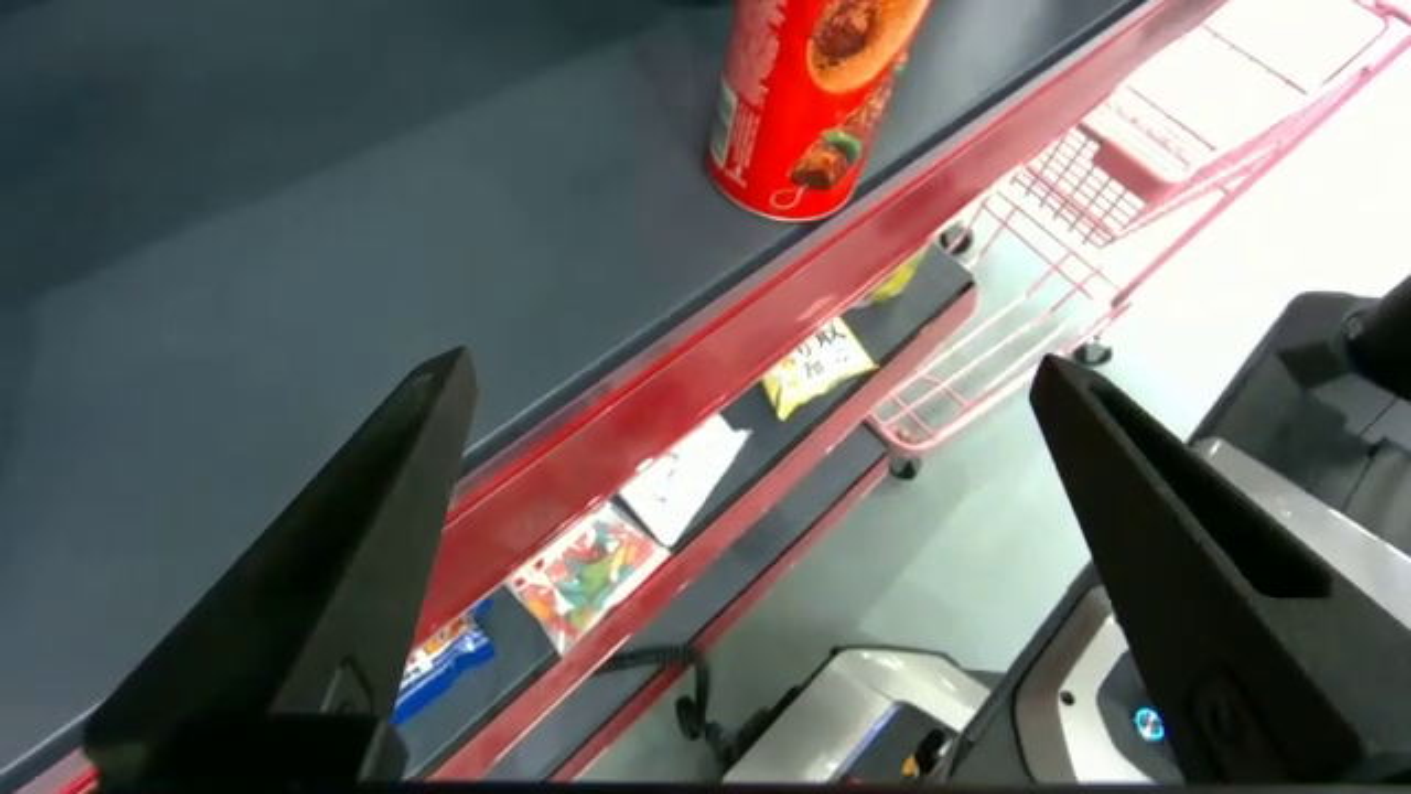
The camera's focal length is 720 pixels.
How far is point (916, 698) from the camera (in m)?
0.927
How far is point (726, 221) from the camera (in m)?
0.293
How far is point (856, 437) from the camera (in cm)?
120.1
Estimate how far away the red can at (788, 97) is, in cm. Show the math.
Real size ≈ 6.0 cm
Edge pixels: (722, 85), (881, 115)
Apparent size = sqrt((881 - 722)^2 + (115 - 85)^2) = 162 px
Depth = focal length * real size / apparent size = 720 * 6.0 / 162 = 26.7 cm
